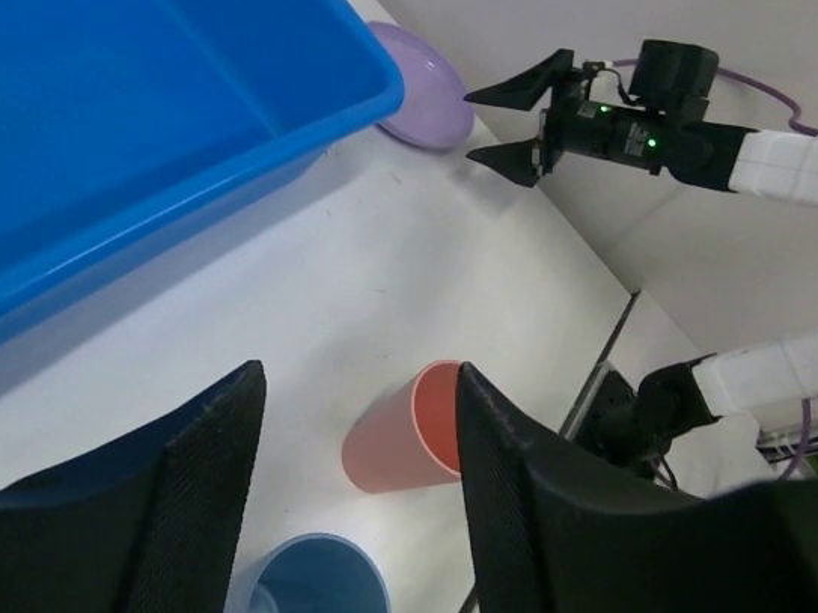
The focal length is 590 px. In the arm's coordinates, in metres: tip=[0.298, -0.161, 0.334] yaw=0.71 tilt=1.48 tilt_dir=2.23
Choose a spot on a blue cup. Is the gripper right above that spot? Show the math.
Blue cup: pixel (317, 594)
Where the gripper would land: (133, 563)
Error right in the picture: about 0.109 m
Error up in the picture: about -0.016 m
Picture right, in the arm's axes = (cos(yaw), sin(yaw)) = (cos(0.71), sin(0.71)) = (0.758, 0.652)
Picture up, in the arm's axes = (-sin(yaw), cos(yaw)) = (-0.652, 0.758)
Move = error right * picture right + error up * picture up = 0.109 * (0.758, 0.652) + (-0.016) * (-0.652, 0.758) = (0.093, 0.059) m
Goal = tip + move = (0.298, -0.161) + (0.093, 0.059) = (0.391, -0.102) m
Length of the move = sqrt(0.093^2 + 0.059^2) = 0.110 m
Lined up (within 0.02 m)? 0.110 >= 0.02, so no
